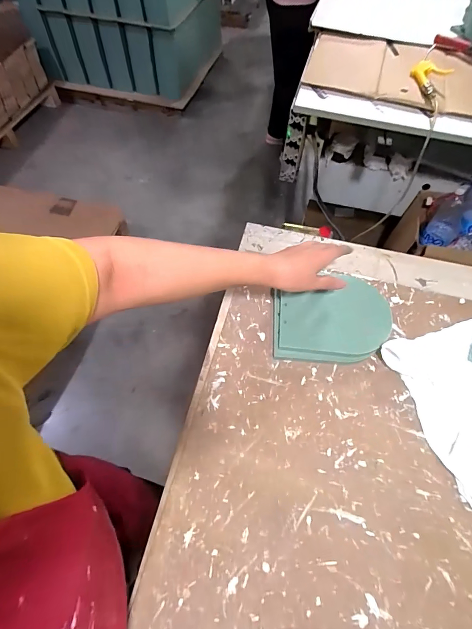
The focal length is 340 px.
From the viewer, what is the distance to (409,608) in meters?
0.365

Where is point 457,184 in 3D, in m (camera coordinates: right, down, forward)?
(0.873, -0.514, 1.319)

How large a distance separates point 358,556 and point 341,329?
285mm

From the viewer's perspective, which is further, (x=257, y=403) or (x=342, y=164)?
(x=342, y=164)

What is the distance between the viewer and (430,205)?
1375 mm

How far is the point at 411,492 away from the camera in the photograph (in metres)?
0.423

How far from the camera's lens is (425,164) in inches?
54.24

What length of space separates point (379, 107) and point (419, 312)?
0.726 m

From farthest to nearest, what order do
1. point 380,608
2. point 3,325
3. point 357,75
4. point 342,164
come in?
point 342,164
point 357,75
point 380,608
point 3,325

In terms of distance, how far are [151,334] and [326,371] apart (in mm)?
1160

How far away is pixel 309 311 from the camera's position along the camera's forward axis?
52.9cm

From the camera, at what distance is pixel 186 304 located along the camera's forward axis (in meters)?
1.542

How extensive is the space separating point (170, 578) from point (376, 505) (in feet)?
0.837

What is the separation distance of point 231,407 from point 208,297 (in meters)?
1.074

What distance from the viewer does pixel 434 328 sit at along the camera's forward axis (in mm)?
546

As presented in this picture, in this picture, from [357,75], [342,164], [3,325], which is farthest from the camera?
[342,164]

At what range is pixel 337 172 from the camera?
4.763ft

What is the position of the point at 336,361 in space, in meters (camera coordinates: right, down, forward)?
(0.150, 0.070, 0.504)

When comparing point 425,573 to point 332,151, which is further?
point 332,151

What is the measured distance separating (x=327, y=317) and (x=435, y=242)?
1.025 m

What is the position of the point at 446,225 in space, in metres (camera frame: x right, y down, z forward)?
(0.793, -0.335, 1.261)

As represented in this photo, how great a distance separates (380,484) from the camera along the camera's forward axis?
42.6 centimetres

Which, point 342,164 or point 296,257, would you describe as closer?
point 296,257
